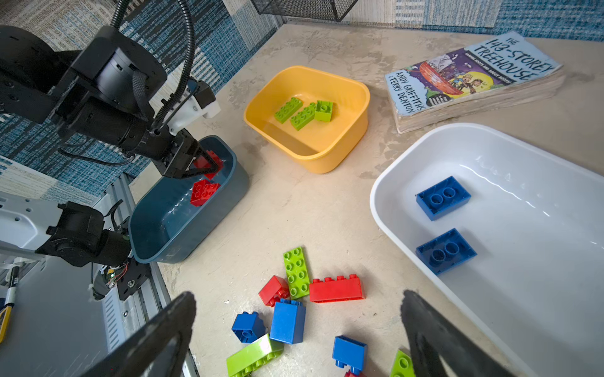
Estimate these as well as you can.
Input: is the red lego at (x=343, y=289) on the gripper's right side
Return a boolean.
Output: True
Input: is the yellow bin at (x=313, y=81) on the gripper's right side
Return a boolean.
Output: True
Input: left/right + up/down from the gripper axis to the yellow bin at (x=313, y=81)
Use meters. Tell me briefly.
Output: Go 0.028 m right and 0.073 m up.
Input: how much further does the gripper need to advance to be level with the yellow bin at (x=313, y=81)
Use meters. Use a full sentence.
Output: Along the tool axis, the yellow bin at (x=313, y=81) sits beyond the tool tip by 0.436 m.
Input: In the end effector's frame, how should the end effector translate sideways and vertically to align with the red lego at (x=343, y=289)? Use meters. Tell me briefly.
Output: Move 0.053 m right and 0.132 m down.
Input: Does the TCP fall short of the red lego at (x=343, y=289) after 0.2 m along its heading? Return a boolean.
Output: False
